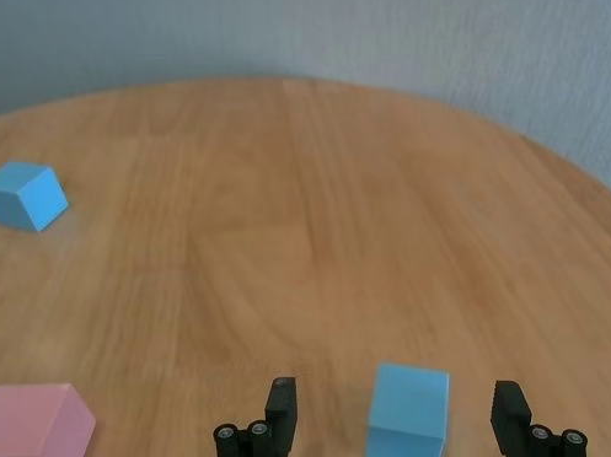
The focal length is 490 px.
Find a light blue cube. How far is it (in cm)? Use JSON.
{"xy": [408, 413], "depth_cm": 18.7}
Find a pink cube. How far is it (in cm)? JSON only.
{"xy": [30, 433], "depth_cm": 17.7}
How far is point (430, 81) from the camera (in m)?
0.462
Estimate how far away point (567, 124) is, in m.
0.449
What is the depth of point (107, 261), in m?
0.288
